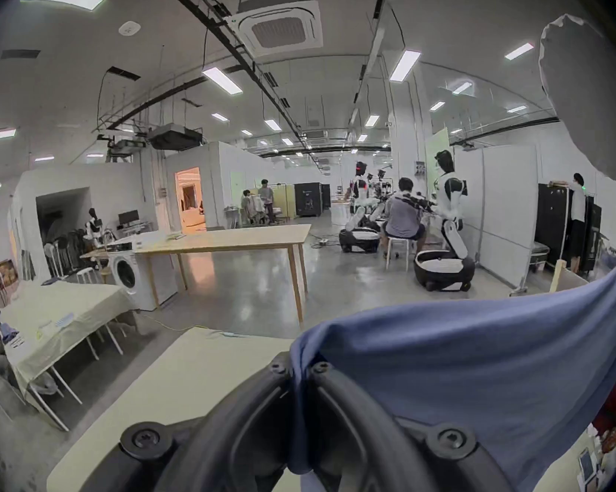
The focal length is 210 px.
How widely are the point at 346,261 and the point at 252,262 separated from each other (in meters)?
1.60

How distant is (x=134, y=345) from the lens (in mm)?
1315

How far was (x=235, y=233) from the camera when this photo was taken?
6.643 feet

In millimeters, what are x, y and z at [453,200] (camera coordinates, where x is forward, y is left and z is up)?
(1784, -1462, 482)

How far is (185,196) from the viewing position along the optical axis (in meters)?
6.52

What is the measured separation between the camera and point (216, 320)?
5.973 ft

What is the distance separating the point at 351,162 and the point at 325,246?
405.0 centimetres

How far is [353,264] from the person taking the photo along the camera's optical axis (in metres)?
3.13

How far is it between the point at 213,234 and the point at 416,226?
2450 mm

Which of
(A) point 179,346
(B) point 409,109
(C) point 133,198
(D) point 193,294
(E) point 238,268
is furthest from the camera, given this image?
(C) point 133,198

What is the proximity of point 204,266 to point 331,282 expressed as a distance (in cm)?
233.7

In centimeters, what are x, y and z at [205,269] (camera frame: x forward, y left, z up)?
(335.0, 176.7, -38.3)

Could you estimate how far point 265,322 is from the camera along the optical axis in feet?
5.88

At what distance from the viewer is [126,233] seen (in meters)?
4.90

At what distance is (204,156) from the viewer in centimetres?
587.7

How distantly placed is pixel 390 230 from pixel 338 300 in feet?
4.05

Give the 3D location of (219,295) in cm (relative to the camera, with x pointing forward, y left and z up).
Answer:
(236.9, 107.8, -59.5)

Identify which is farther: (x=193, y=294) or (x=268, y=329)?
(x=193, y=294)

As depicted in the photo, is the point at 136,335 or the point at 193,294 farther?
the point at 193,294

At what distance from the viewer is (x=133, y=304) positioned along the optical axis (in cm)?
129.0

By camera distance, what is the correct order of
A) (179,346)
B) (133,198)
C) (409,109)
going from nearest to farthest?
(179,346) → (409,109) → (133,198)

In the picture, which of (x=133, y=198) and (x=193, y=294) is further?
(x=133, y=198)

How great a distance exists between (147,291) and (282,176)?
6.30 metres
